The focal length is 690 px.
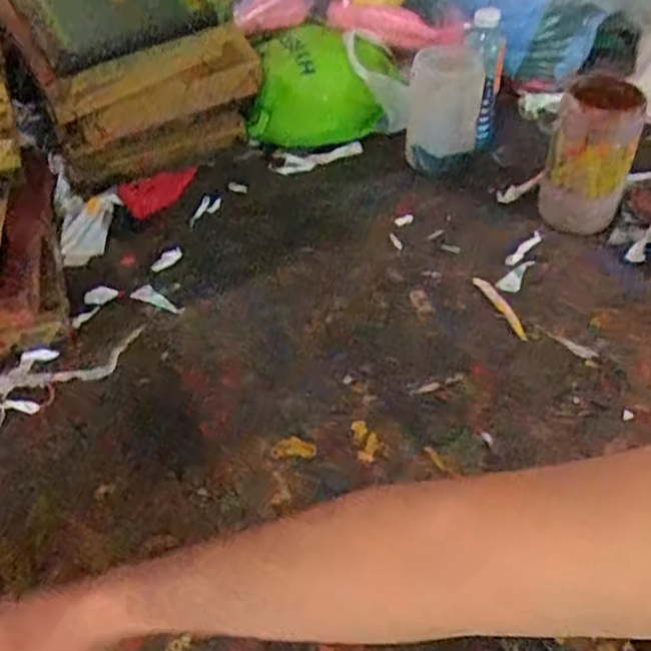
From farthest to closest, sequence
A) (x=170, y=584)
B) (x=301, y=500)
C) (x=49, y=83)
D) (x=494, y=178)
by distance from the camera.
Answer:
1. (x=494, y=178)
2. (x=49, y=83)
3. (x=301, y=500)
4. (x=170, y=584)

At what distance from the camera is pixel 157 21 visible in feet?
2.684

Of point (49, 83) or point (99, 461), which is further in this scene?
point (49, 83)

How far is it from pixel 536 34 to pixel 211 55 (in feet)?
1.495

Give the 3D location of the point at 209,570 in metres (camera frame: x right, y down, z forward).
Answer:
(-0.070, 0.148, 0.421)

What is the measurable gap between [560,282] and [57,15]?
0.672 meters

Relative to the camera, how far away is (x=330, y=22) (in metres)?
0.922

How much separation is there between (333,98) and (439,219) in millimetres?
232

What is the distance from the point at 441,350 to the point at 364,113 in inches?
15.18

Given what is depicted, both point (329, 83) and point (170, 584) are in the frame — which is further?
point (329, 83)

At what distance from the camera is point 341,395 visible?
0.687 m

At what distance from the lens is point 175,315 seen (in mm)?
765

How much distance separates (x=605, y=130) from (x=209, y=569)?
619mm

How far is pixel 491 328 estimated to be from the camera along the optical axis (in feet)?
2.436

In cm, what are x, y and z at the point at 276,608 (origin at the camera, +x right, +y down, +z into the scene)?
(-2.9, 17.1, 42.0)

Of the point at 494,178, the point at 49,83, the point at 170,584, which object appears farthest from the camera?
the point at 494,178

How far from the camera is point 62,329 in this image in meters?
0.747

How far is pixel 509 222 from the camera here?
860 mm

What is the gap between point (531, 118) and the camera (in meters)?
1.015

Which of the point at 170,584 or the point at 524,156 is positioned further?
the point at 524,156

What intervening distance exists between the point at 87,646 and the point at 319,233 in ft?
1.731

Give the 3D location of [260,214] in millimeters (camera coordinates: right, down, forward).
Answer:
(-81, -139, 874)

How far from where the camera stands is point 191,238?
2.845 feet
